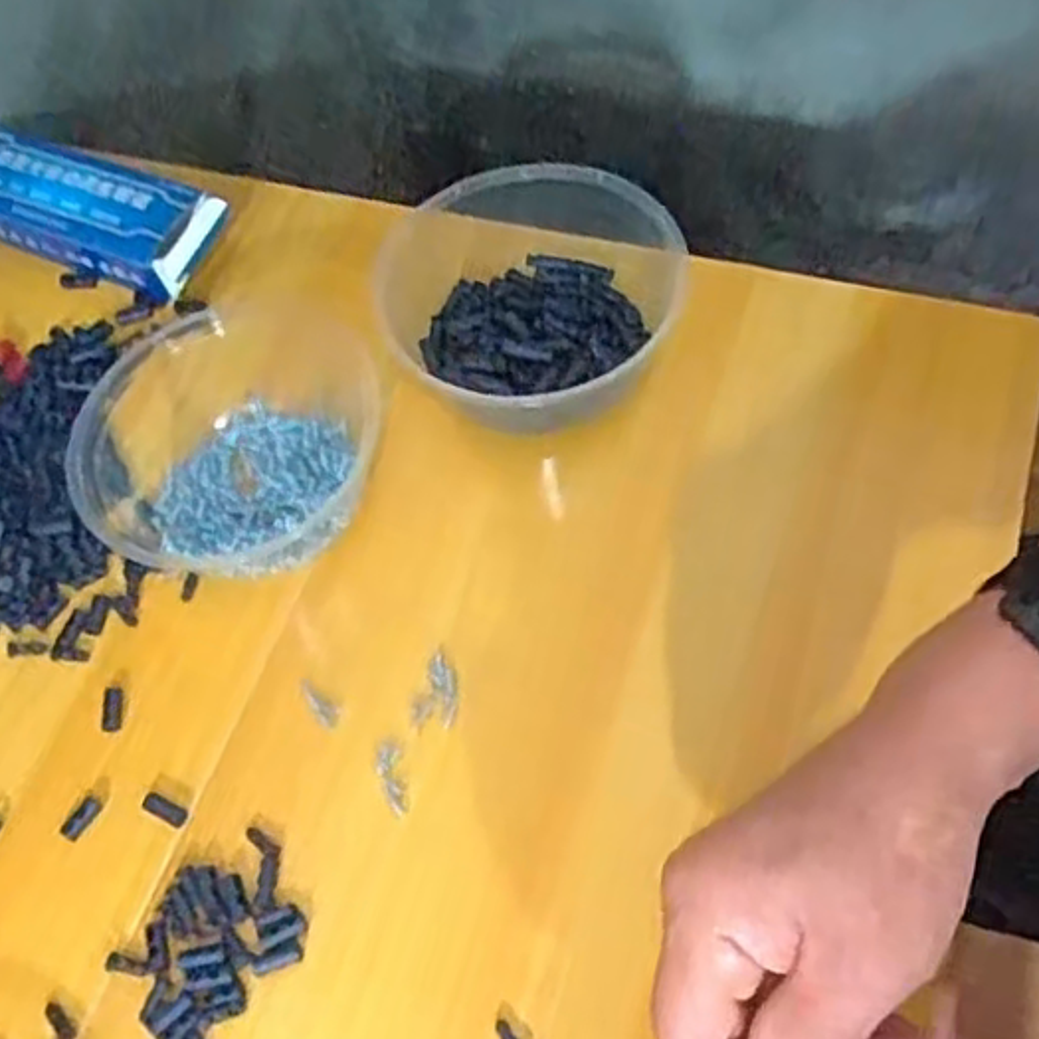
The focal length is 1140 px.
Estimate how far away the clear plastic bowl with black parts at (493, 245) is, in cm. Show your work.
Edge pixels: (375, 297), (683, 297)
Physical size: about 14.5 cm
Size in pixels = 683 - 375 = 308 px
Distance = focal length * physical size / size in pixels = 1140 * 14.5 / 308 = 53.7 cm
